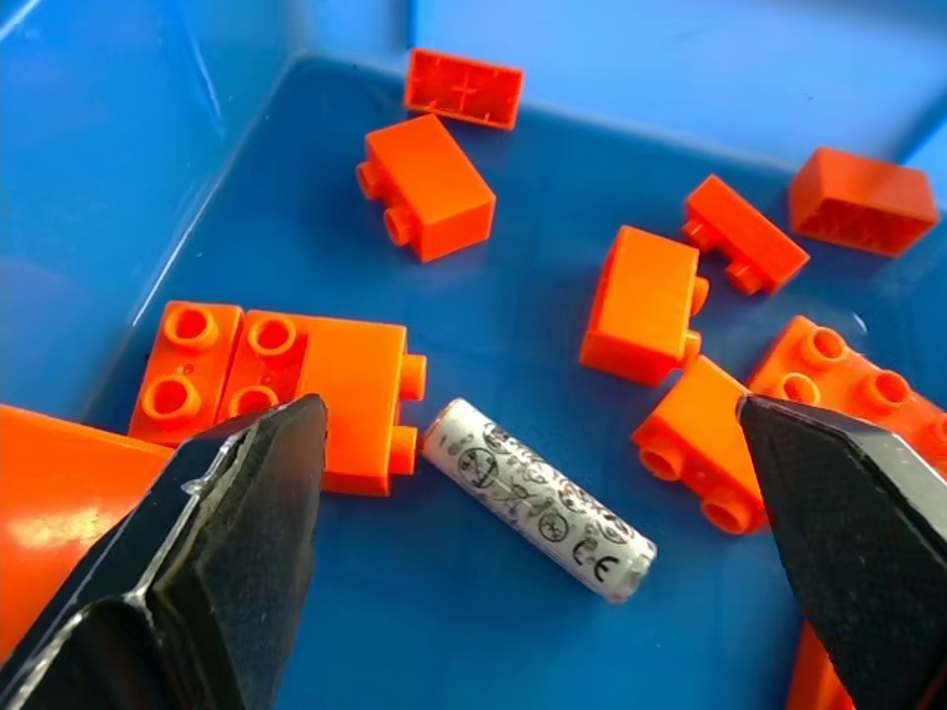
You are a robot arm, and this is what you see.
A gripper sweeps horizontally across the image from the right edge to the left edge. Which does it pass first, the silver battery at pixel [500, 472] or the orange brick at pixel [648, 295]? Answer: The orange brick
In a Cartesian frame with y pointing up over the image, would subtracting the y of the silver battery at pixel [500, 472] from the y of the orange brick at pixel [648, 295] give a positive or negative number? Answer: Positive
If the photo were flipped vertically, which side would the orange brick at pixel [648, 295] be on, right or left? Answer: Right
